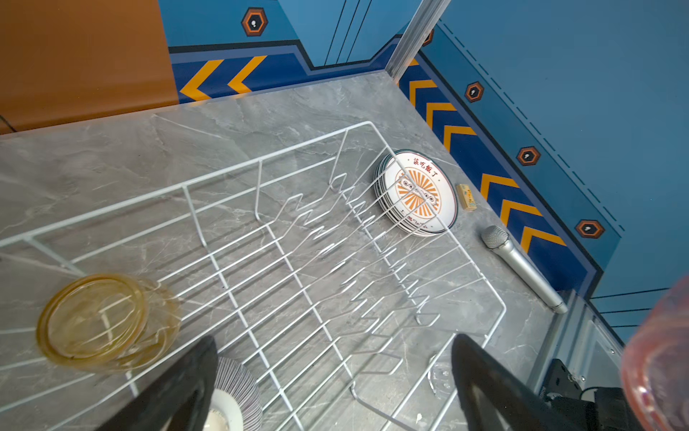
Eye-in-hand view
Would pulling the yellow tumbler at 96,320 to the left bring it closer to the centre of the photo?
No.
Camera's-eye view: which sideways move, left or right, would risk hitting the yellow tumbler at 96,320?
Left.
